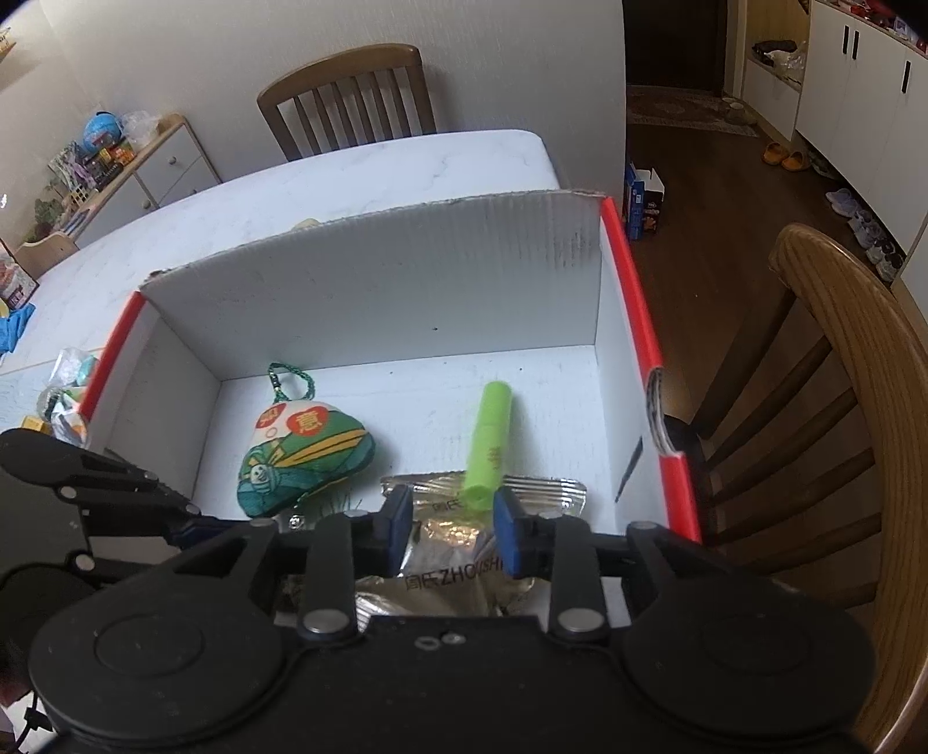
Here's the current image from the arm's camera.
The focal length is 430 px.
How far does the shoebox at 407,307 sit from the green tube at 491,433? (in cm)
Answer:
roughly 9.1 cm
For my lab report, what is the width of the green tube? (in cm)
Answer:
1.6 cm, roughly.
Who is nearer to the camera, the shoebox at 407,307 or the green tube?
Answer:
The nearer one is the green tube.
